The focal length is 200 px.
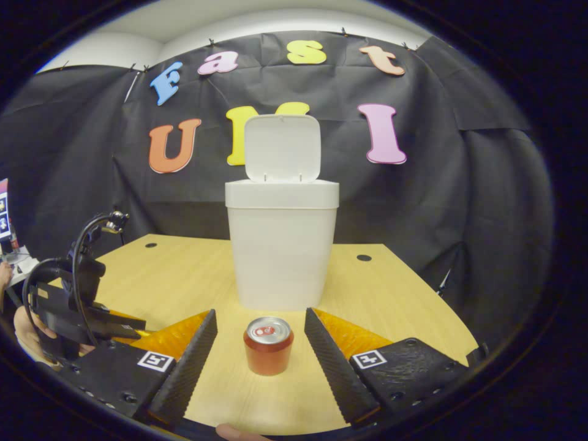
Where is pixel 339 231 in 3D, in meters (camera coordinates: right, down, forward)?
(0.183, 0.050, 0.777)

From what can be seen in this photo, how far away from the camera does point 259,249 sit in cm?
33.8

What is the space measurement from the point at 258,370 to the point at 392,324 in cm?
28.1

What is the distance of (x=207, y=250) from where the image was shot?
0.673m

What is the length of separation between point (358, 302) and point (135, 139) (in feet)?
4.221

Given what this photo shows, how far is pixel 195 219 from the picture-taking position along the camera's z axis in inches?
31.47

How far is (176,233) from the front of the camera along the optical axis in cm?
82.5

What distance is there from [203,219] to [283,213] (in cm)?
61.1

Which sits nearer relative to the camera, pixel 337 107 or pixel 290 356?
pixel 290 356

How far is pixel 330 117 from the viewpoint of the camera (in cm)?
67.9

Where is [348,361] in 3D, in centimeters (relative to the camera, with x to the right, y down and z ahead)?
(3.0, 7.6, 6.9)

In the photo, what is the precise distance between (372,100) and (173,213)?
1.071 m

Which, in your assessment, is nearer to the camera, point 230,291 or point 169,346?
point 169,346

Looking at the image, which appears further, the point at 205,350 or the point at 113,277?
the point at 113,277

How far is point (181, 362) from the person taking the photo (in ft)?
0.188

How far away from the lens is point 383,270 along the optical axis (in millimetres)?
554

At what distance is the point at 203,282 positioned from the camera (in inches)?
17.99

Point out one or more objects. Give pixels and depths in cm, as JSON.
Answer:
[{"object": "bin", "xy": [283, 244], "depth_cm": 33.5}, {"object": "can", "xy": [267, 346], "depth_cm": 17.9}]
